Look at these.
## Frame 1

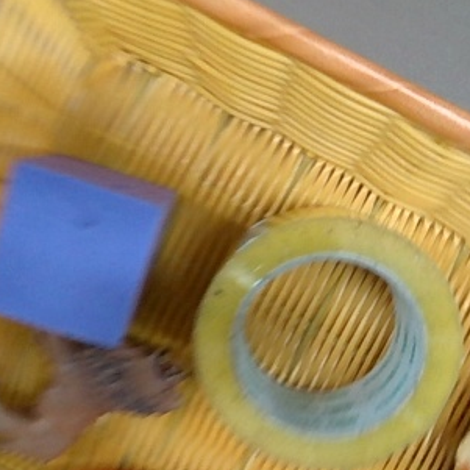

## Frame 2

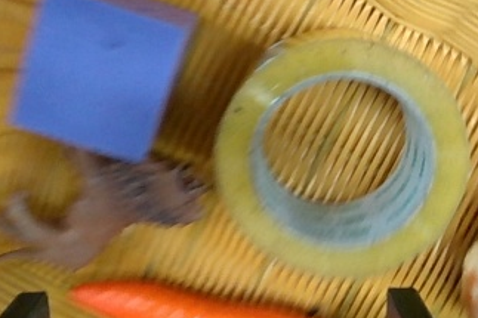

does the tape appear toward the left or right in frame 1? Right.
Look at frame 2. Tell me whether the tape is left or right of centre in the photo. Right.
